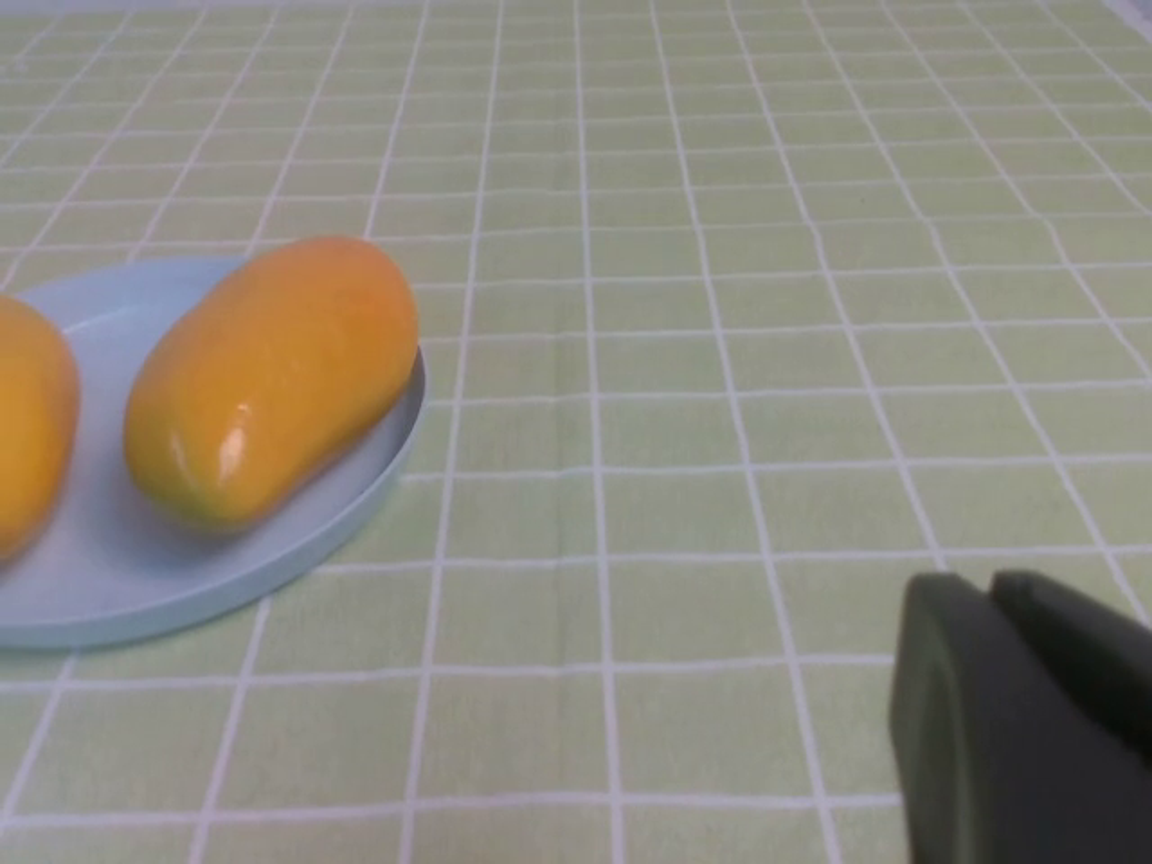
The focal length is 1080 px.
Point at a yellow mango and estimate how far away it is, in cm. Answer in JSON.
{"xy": [290, 360], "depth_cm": 30.9}
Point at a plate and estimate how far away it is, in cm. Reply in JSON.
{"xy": [114, 575], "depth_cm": 31.4}
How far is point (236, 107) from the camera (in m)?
0.57
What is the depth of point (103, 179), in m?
0.51
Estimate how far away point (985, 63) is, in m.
0.59
